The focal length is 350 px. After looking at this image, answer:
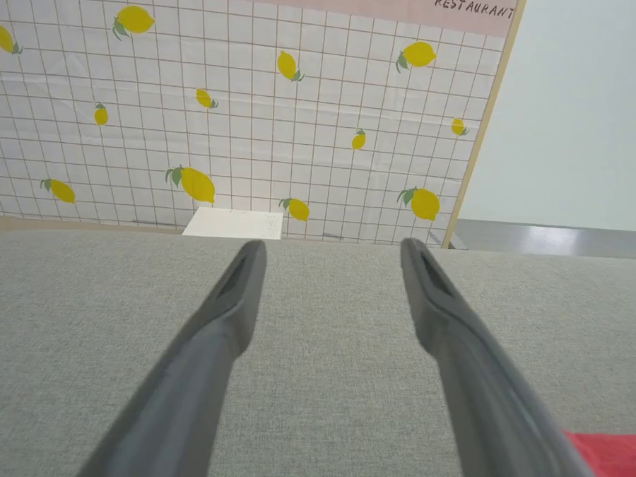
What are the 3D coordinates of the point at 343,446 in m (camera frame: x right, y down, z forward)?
(0.014, 0.119, 0.199)

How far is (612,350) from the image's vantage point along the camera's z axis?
28.7cm

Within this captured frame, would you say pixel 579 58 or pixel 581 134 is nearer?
pixel 579 58

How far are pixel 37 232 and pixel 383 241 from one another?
2.528ft

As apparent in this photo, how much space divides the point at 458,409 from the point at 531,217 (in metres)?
1.291

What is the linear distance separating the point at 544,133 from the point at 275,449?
115.1 centimetres

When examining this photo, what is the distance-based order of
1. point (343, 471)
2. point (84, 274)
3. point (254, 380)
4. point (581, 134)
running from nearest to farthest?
point (343, 471), point (254, 380), point (84, 274), point (581, 134)

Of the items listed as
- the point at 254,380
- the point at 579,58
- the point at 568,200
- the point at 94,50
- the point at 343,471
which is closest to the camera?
the point at 343,471

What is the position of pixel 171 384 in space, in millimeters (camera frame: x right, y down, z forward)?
(-26, 26, 62)

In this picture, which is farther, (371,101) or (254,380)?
(371,101)

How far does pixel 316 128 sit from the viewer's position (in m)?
0.801

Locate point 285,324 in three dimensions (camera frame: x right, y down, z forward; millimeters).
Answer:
(-26, 68, 278)

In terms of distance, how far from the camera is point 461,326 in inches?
3.01

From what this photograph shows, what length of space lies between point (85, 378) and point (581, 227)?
1.453 metres

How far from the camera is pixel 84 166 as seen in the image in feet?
2.724

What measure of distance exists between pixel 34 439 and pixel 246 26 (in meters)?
0.740

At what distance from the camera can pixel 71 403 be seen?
20.4cm

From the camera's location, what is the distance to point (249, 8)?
2.188 feet

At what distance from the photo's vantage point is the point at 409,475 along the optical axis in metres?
0.189

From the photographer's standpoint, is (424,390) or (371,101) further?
(371,101)

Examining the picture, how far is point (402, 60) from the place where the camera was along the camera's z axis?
0.729 metres

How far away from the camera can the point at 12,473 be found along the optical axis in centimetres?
16.8

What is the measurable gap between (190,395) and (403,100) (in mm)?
820
